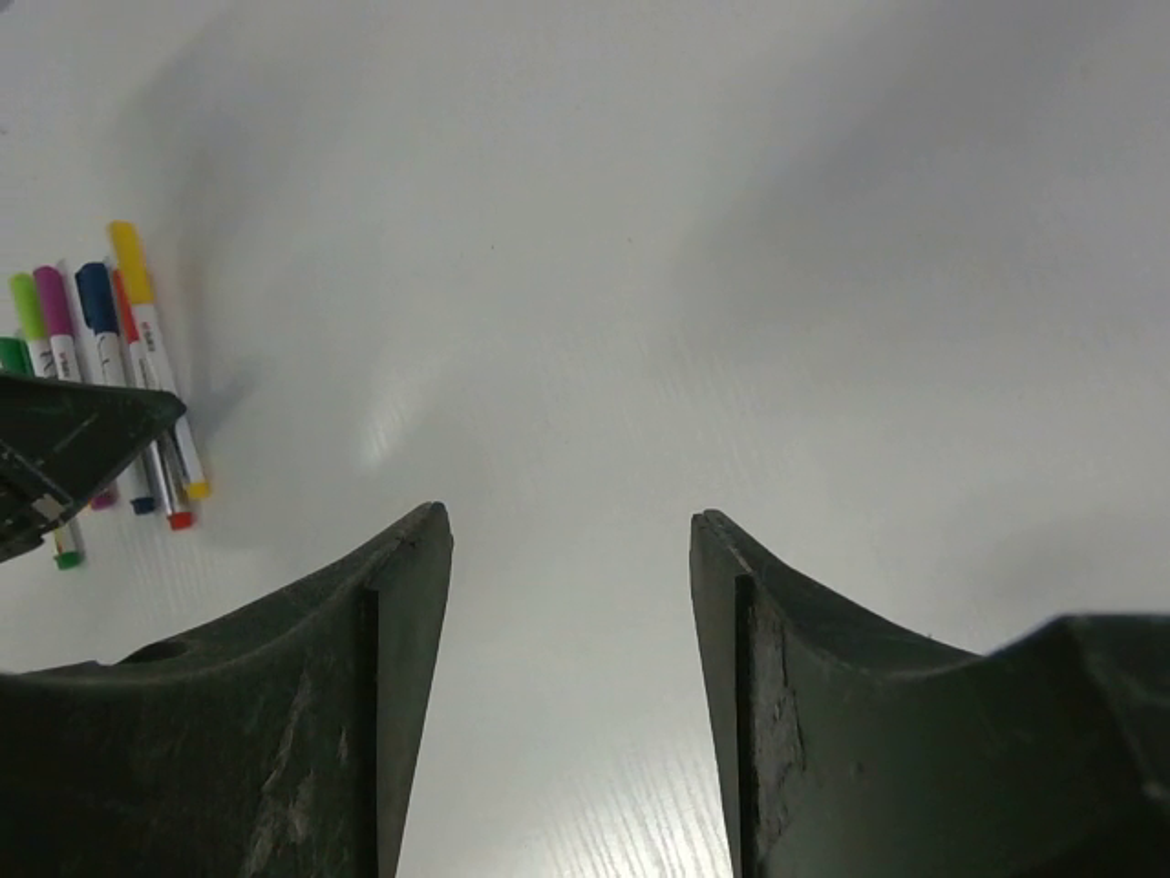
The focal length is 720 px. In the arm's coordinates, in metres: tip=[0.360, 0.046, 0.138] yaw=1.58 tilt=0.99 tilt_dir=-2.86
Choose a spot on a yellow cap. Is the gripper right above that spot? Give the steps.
Yellow cap: at (123, 238)
Spot straight below the gripper: (721, 497)
Offset right in the picture ≈ -0.316 m
Offset up in the picture ≈ 0.131 m
Picture right, in the arm's axes = (cos(yaw), sin(yaw)) = (cos(1.58), sin(1.58)) = (-0.009, 1.000)
Picture up, in the arm's axes = (-sin(yaw), cos(yaw)) = (-1.000, -0.009)
Move = offset right × picture right + offset up × picture up = -0.316 × (-0.009, 1.000) + 0.131 × (-1.000, -0.009) = (-0.128, -0.317) m
New position = tip + move = (0.360, 0.046) + (-0.128, -0.317) = (0.232, -0.271) m
Length of the move = √((-0.128)² + (-0.317)²) = 0.342 m
Lined up (within 0.02 m)? 0.342 ≥ 0.02, so no
